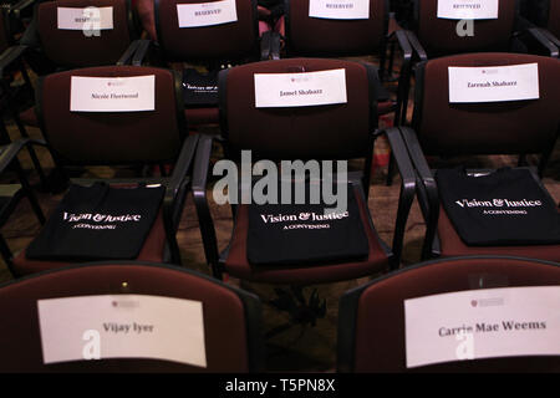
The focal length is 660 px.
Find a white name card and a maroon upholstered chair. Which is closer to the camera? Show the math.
White name card: pixel (122, 328), depth ≈ 130.1 cm
Maroon upholstered chair: pixel (305, 146), depth ≈ 196.5 cm
Comparison: 130.1 < 196.5
Answer: white name card
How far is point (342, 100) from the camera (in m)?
1.88
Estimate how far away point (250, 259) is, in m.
1.71
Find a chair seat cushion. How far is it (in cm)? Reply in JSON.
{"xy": [305, 270], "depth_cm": 170.6}
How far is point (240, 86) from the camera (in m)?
1.88
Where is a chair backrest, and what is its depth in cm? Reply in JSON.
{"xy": [299, 121], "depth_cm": 191.8}
